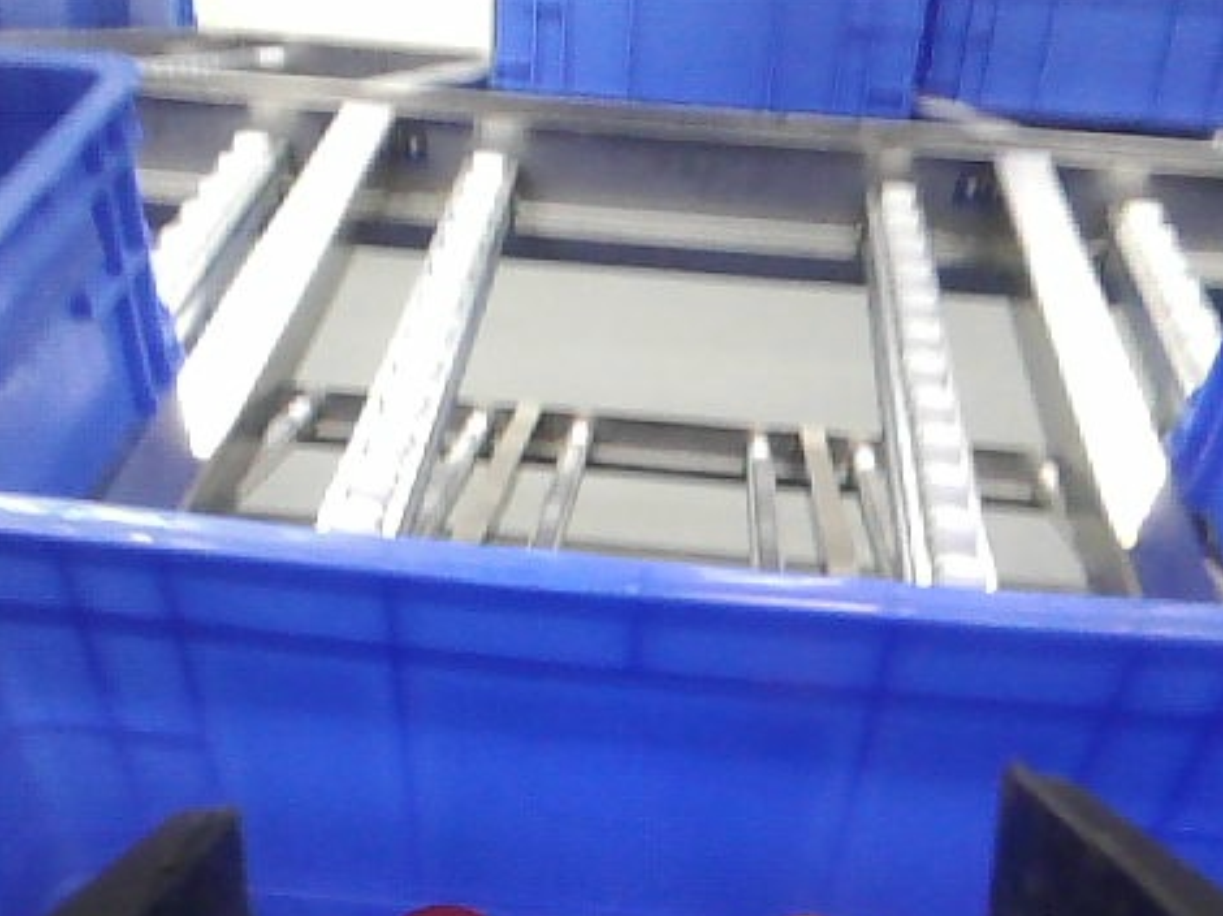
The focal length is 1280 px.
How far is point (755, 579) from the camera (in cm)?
35.2
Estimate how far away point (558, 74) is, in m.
1.276
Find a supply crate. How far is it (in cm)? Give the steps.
Pixel: (784, 27)
Edge pixels: (499, 19), (923, 30)
Size in the image = √((923 − 499)² + (30 − 19)²) = 424 px
True size ≈ 41.4 cm
Depth = focal length × true size ÷ size in the image = 1280 × 41.4 ÷ 424 = 125.0 cm
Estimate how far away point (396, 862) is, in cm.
43.4
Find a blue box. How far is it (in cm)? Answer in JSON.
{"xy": [638, 761], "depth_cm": 38.9}
